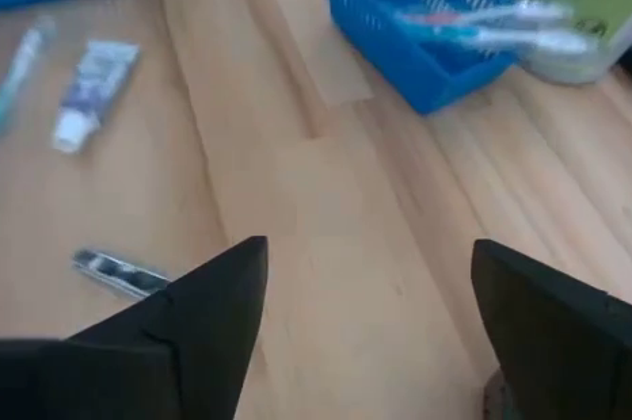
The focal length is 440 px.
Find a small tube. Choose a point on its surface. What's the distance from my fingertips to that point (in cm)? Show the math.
Where the fingertips would meet: pixel (379, 253), depth ≈ 10.9 cm
Small tube: pixel (103, 68), depth ≈ 30.3 cm
Forward = object depth - fingertip depth = 30.3 - 10.9 = 19.4 cm
Right of the fingertips ≈ -17.2 cm
Down from the fingertips ≈ -9.5 cm
Straight-line distance = √(forward² + right² + down²) = √(19.4² + (-17.2)² + (-9.5)²) = 27.6 cm
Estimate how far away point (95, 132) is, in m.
0.286
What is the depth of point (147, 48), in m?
0.330
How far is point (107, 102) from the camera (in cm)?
29.1
